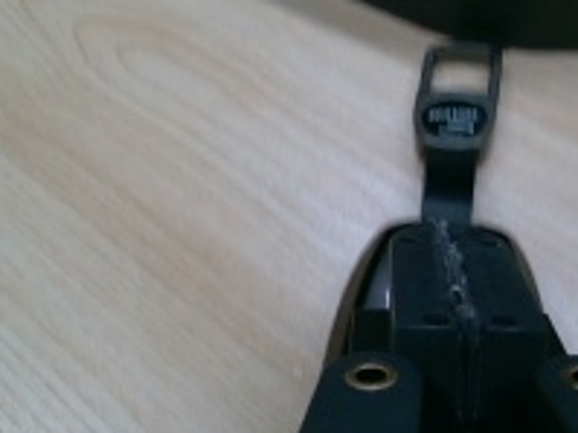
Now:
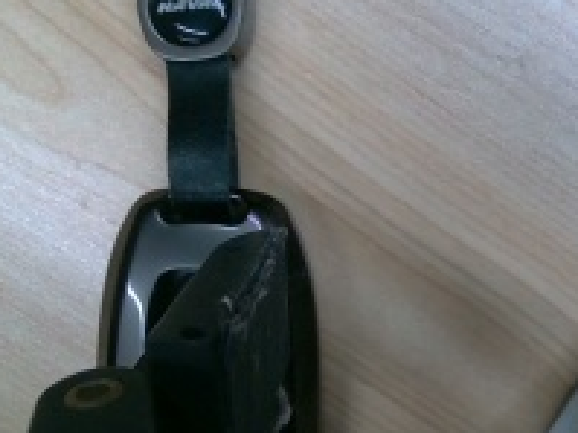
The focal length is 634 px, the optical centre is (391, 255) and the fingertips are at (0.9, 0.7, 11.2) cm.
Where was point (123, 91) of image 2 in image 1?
[383, 182]
